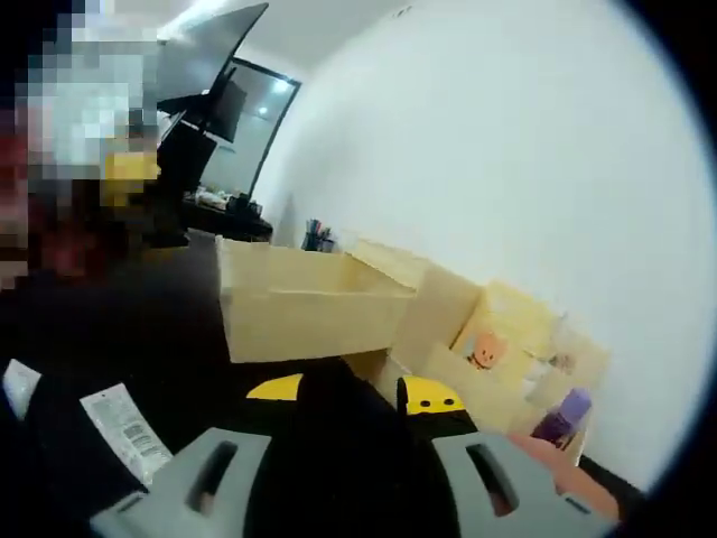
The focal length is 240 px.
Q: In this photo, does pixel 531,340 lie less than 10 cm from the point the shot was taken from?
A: Nope
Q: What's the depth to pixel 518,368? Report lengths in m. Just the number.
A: 0.20
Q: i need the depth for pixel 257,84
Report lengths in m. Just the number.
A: 1.78
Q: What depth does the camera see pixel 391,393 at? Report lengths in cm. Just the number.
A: 21
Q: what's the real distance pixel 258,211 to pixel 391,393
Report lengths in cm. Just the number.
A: 138
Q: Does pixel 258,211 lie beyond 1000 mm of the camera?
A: Yep
